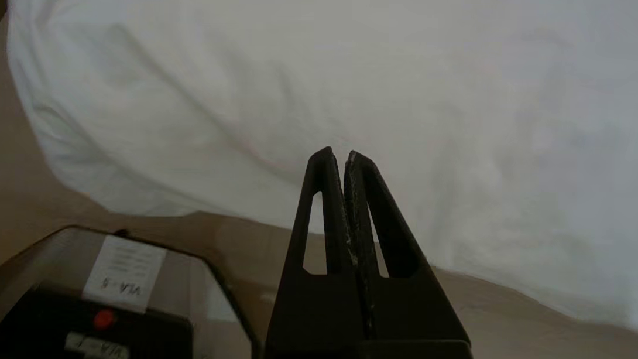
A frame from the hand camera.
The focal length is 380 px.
Input: Tell me the distance between the camera and the puffy wrinkled white duvet at 349,72. (in cm) Number only.
Output: 27.7
Input: Of the two, the point at 408,144 and the point at 32,281, which one is farther back?
Output: point at 32,281
Input: What depth does the camera see the point at 349,137 at in cm? Number only.
Output: 29.3
Input: camera to the point at 556,324 distance pls
(in cm) Number only.
Output: 80.5
Input: Tell me the distance from the viewpoint to the point at 517,161. (in cm) Number only.
Output: 29.8
Input: Please tell me the depth of the point at 377,7 as seen from the camera. (in cm) Number only.
Output: 27.6
Input: Under 70 cm from the camera, the point at 123,193? Return a boolean.
Output: true
